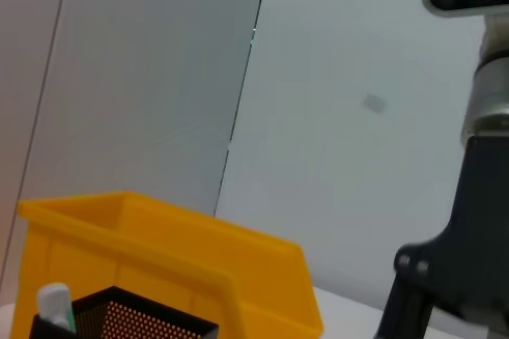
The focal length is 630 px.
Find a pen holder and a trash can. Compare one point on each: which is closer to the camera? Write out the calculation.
Pen holder: pixel (128, 321), depth: about 36.7 cm
Trash can: pixel (164, 271), depth: about 43.0 cm
Depths: 36.7 < 43.0
Answer: pen holder
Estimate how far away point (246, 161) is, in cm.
92.9
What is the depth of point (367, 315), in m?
0.782
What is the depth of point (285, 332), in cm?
51.9
